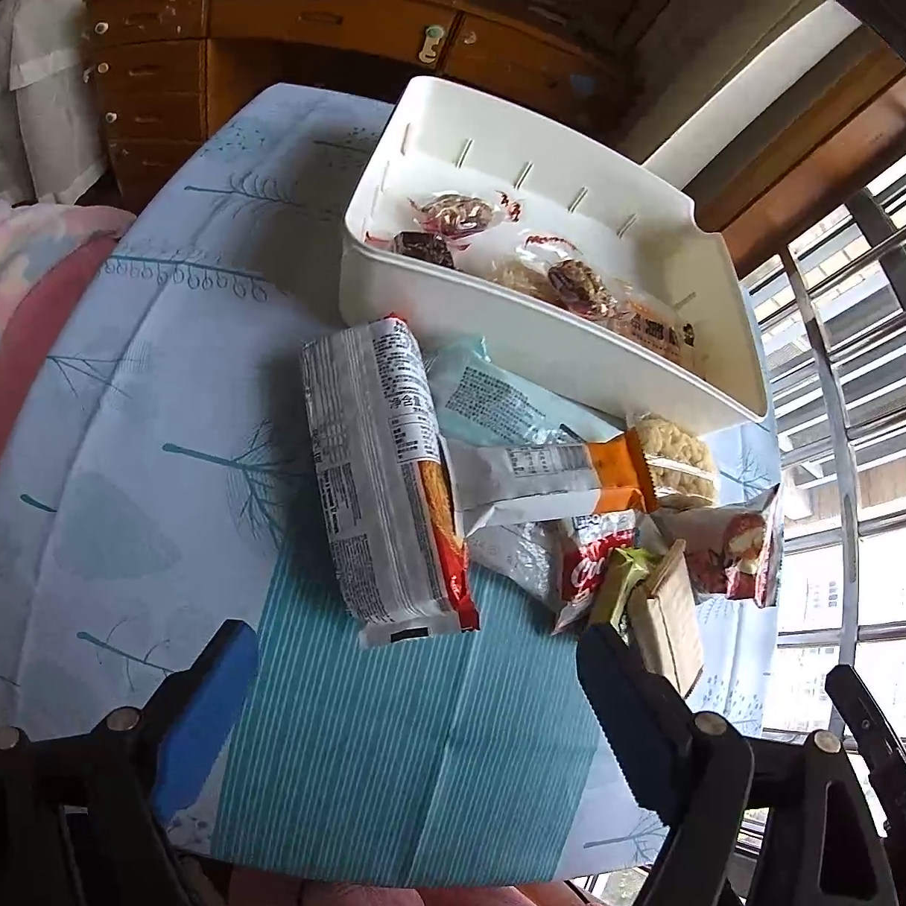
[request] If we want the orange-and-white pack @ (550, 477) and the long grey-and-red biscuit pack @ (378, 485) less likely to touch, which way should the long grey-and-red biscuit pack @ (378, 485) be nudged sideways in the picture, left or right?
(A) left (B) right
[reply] A
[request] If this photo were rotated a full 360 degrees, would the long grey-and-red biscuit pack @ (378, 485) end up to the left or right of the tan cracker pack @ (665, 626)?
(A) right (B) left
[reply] B
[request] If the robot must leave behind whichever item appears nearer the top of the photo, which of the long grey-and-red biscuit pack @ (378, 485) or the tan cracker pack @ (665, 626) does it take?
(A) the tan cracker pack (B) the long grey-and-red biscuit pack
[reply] A
